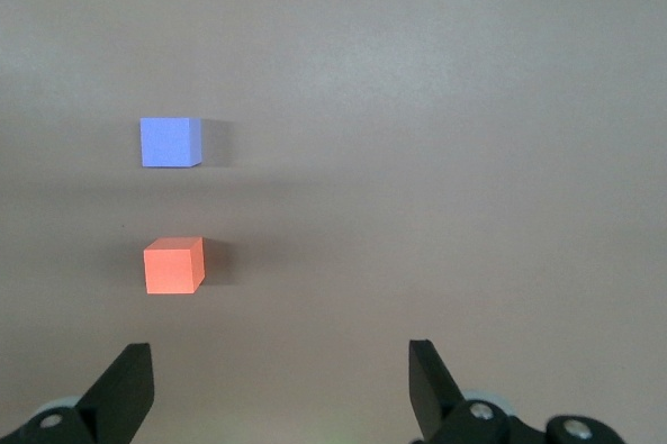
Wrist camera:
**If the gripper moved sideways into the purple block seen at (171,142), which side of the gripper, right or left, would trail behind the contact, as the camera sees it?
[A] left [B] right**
B

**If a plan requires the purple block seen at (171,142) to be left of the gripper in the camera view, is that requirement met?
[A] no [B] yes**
B

